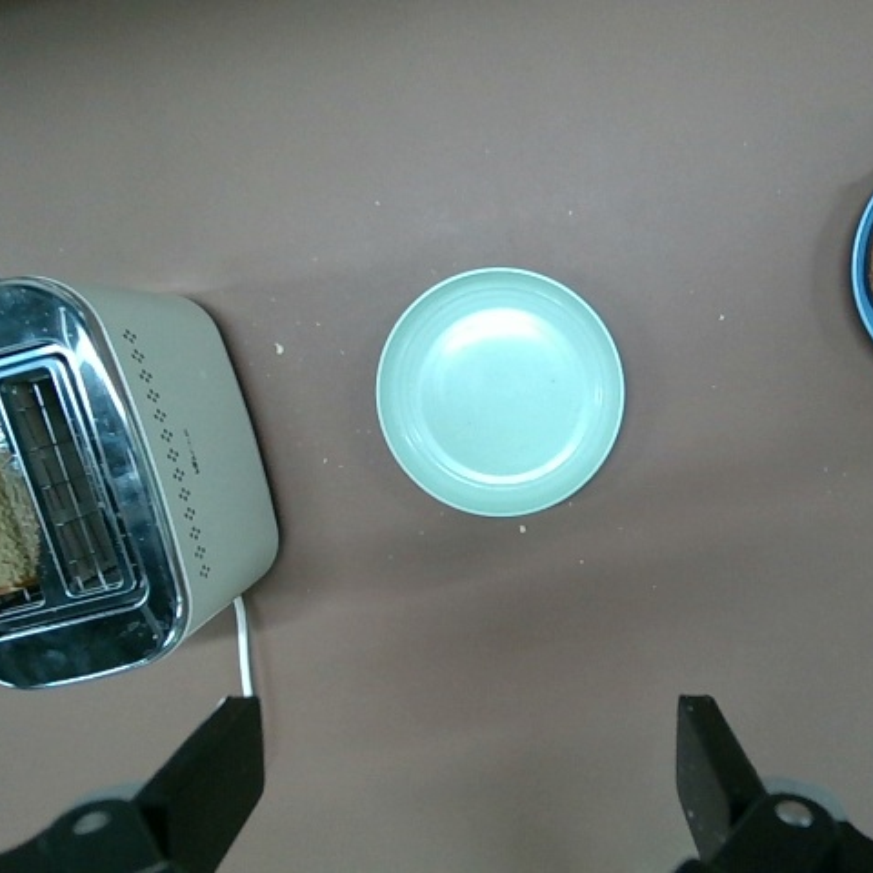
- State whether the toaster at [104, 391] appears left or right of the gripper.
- left
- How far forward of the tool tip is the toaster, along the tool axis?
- 25.6 centimeters
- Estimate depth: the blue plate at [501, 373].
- 57.9 centimeters
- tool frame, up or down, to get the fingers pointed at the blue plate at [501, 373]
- up
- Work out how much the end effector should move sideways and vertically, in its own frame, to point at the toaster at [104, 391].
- left: 23.4 centimeters, then up: 7.1 centimeters
